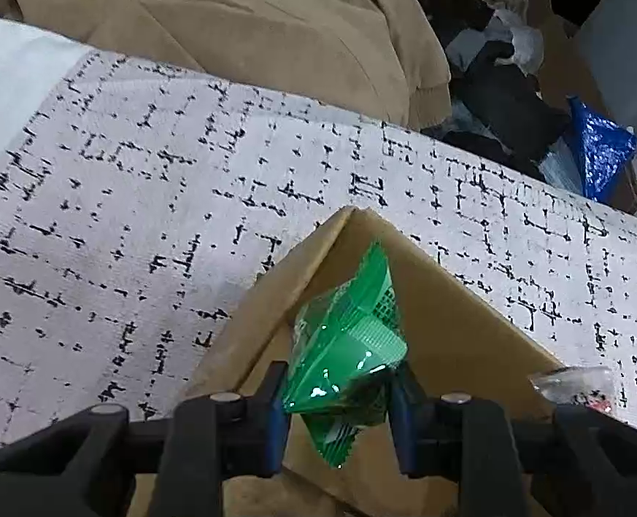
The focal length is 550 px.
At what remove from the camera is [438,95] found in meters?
0.85

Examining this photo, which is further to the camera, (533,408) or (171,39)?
(171,39)

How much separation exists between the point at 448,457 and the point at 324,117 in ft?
1.15

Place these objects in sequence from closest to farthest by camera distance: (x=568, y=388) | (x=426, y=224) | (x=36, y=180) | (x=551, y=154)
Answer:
1. (x=568, y=388)
2. (x=36, y=180)
3. (x=426, y=224)
4. (x=551, y=154)

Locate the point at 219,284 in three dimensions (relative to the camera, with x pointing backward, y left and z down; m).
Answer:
(-0.292, 0.054, 0.014)

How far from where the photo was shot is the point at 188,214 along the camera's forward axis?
0.31 m

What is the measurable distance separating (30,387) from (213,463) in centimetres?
19.3

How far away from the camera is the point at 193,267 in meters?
0.29

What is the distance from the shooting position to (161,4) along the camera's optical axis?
1.597 ft

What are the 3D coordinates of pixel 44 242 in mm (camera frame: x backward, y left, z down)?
(-268, 149, -8)

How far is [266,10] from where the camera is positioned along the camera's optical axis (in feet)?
1.69

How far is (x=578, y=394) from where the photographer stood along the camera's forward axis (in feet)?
0.74

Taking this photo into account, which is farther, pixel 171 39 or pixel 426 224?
pixel 171 39

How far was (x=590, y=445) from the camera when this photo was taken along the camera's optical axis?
7.8cm

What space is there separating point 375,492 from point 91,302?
0.17 meters

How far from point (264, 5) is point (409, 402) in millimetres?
515

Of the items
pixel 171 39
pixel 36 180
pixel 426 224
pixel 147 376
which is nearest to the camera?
pixel 147 376

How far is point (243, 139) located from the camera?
0.36 metres

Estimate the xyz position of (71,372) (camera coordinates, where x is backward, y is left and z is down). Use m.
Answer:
(-0.237, 0.118, 0.055)

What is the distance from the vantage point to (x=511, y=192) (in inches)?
16.70

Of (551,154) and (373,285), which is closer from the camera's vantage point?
(373,285)

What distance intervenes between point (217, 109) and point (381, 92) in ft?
0.84

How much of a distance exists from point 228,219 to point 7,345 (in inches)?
5.73
